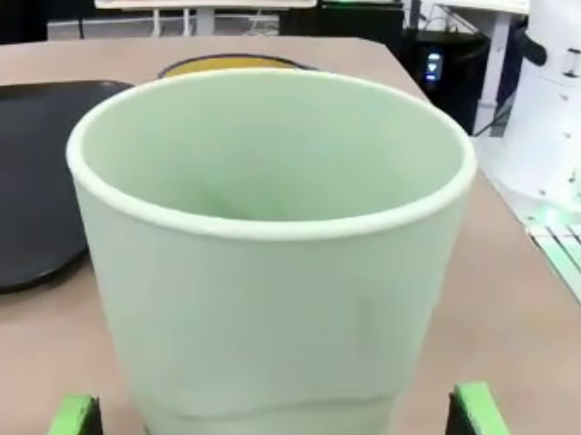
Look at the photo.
(1) Distance of the tumbler at pixel (271, 327) from the lens?
Solution: 0.10 meters
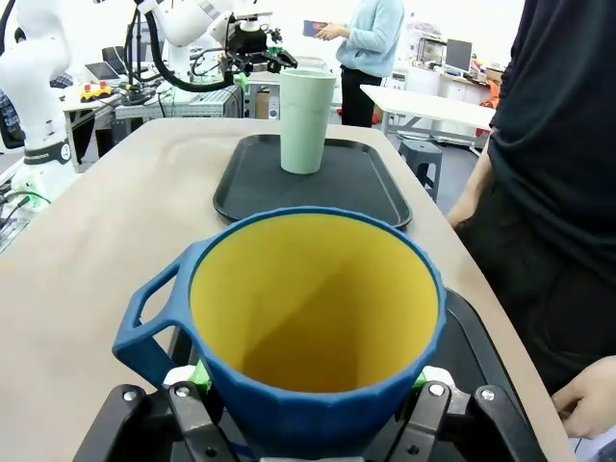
(2) Distance of point (33, 89) from the lens?
Solution: 0.50 meters
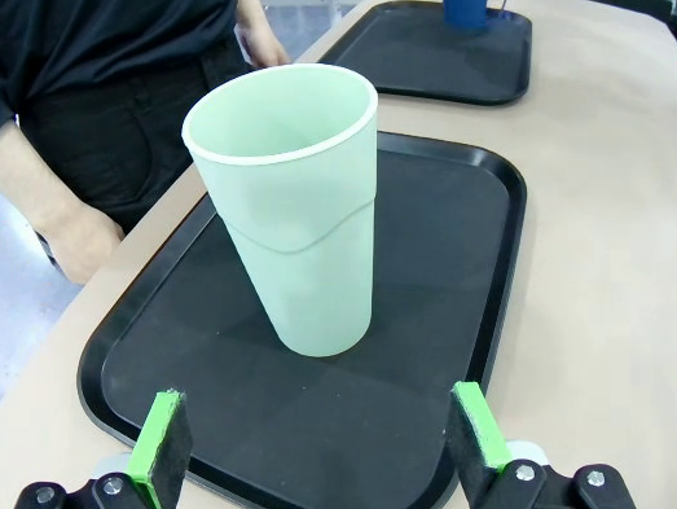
(3) Distance of point (260, 395) from the lens?
Solution: 0.28 meters
